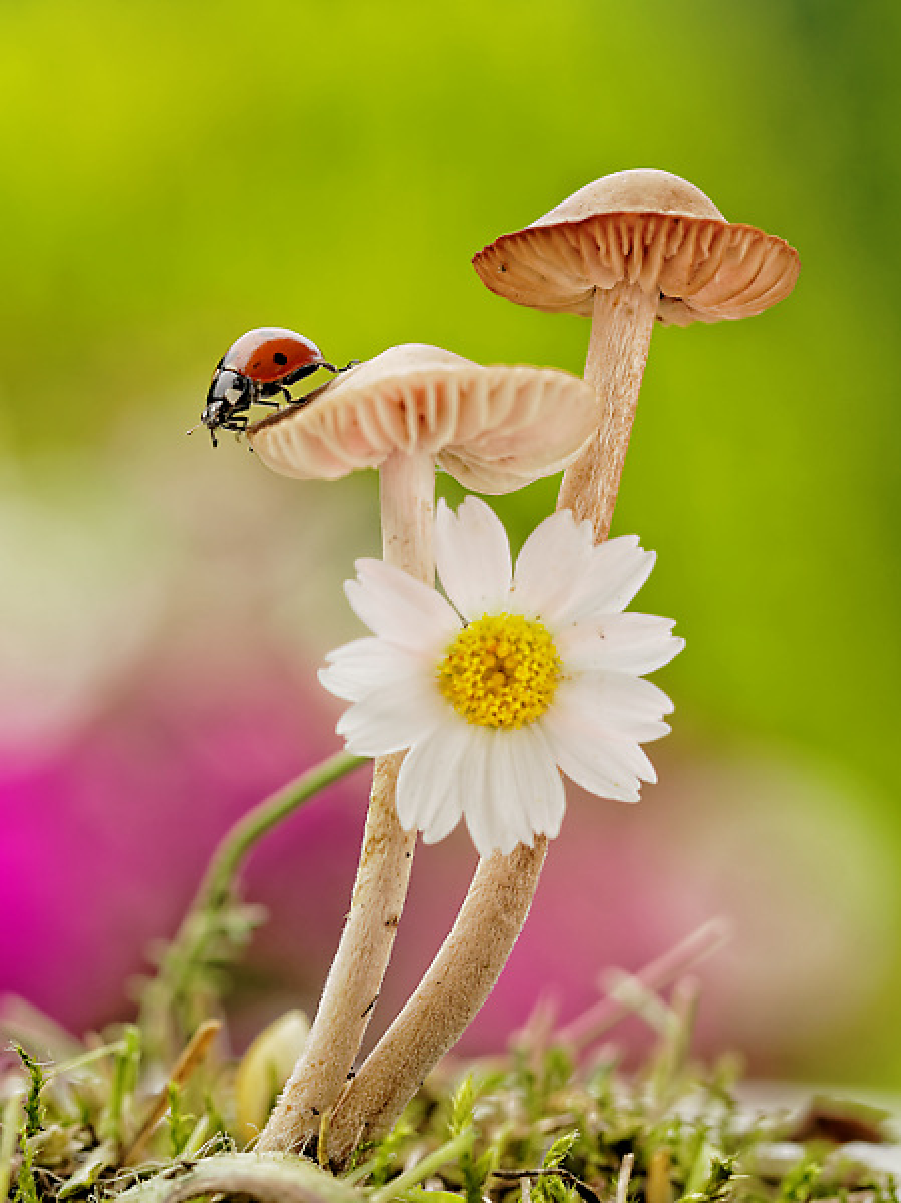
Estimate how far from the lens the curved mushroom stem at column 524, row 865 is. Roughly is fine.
11 centimetres.
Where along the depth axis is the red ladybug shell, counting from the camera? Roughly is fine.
11 centimetres.
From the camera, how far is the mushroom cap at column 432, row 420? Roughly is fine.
10 centimetres.
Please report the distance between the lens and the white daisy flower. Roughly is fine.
10 centimetres.
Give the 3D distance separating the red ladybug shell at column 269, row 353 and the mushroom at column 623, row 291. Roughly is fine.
2 centimetres.
